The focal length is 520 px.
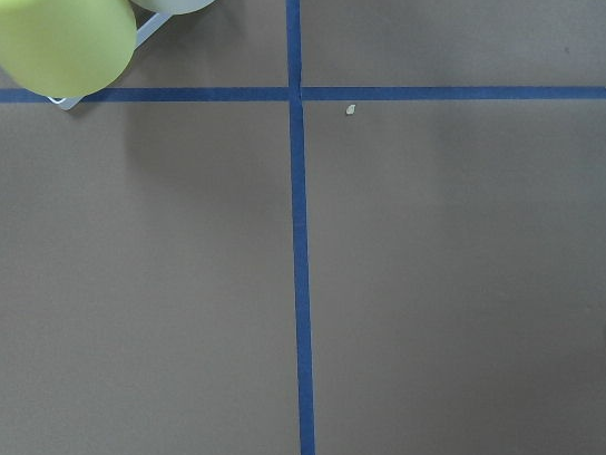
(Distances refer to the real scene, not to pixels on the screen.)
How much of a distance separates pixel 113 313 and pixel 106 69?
159 millimetres

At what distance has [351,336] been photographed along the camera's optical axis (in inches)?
13.93

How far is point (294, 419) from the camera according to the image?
13.65 inches

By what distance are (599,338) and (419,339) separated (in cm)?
13.2

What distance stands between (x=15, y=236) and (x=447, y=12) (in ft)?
1.112

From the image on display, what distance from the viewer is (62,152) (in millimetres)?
354

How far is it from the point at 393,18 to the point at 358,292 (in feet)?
0.655

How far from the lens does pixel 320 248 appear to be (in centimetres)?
35.8

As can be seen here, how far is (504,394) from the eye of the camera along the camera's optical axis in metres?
0.356

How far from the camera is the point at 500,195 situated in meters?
0.368

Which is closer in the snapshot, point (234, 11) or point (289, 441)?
point (289, 441)

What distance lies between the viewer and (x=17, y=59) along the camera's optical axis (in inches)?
9.56

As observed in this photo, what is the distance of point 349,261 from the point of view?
358mm

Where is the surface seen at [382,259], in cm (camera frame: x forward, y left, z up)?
(36.0, -5.6, -2.2)

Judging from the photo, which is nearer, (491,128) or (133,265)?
(133,265)

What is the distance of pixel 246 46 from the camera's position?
368 millimetres

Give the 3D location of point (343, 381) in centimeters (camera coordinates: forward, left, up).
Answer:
(35.1, -2.8, -10.5)

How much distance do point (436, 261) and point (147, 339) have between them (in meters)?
0.203

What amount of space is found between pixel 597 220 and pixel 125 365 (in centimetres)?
34.6

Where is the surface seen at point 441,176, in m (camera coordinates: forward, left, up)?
(0.367, -0.099, 0.036)
